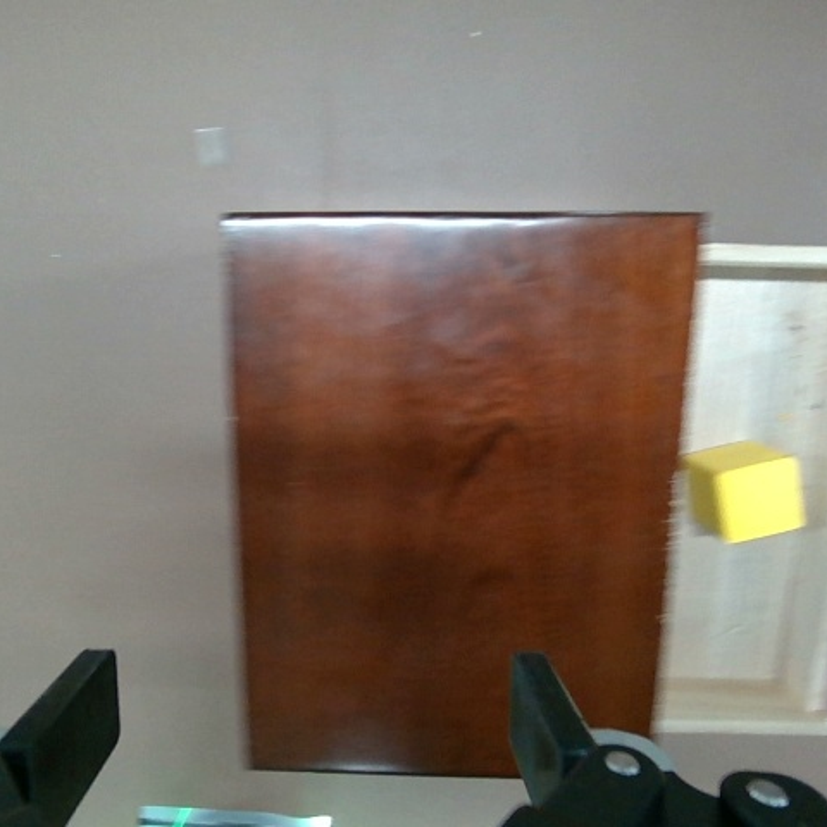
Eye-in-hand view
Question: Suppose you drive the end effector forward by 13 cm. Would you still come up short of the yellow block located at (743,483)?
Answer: yes

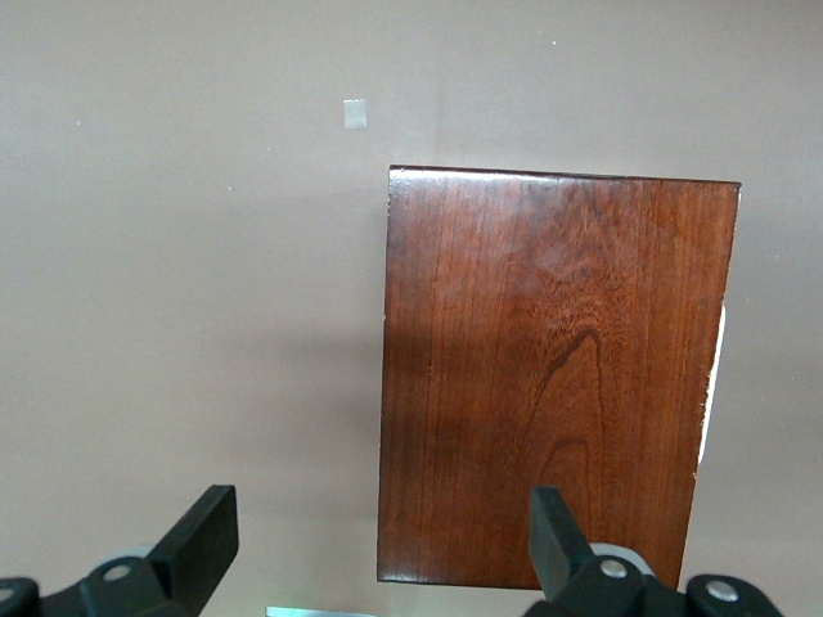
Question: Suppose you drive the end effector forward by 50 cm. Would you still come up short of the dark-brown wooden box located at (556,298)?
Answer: no

